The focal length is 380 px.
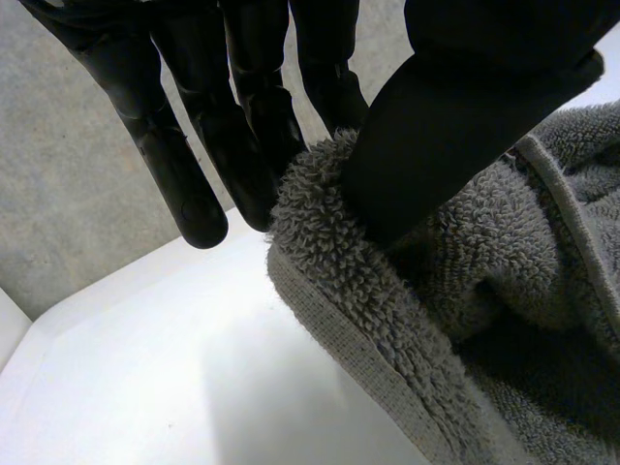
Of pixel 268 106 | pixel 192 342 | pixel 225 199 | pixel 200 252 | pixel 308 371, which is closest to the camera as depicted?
pixel 268 106

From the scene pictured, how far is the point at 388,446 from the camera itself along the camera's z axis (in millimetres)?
183

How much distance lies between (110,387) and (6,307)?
361 millimetres

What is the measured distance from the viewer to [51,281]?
23.95 inches

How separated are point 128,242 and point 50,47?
0.991ft

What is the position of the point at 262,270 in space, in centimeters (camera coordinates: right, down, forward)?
(-5.2, 3.7, 40.2)

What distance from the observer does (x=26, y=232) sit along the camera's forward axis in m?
0.58

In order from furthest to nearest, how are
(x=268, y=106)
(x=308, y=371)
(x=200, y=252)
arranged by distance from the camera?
(x=200, y=252) > (x=308, y=371) > (x=268, y=106)

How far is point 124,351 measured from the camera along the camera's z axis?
0.37 m

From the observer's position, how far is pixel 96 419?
0.29m

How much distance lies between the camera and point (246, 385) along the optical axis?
10.12 inches

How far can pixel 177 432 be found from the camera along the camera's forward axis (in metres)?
0.24

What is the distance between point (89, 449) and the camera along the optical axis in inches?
10.42

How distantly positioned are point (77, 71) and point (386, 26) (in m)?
0.53

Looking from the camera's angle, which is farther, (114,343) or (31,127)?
(31,127)

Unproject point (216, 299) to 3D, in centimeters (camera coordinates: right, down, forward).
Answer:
(-9.6, 6.5, 38.6)

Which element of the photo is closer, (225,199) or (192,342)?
(192,342)

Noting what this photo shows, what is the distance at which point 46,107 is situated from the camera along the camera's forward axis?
548 millimetres

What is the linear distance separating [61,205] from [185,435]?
0.50 metres

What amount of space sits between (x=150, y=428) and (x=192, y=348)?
7.7 centimetres

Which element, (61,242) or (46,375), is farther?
(61,242)

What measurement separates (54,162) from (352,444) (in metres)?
0.60

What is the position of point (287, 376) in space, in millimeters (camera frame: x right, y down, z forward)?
(-15, 92, 248)
